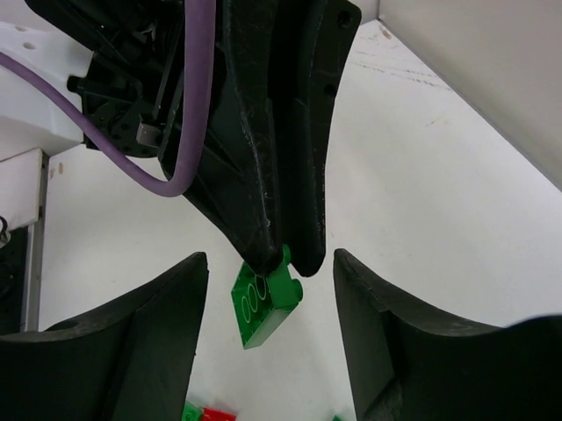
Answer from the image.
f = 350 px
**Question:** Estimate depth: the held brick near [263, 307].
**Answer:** Approx. 140mm.

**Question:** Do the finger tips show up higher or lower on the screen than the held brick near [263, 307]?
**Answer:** Higher.

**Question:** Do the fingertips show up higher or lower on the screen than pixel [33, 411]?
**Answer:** Higher.

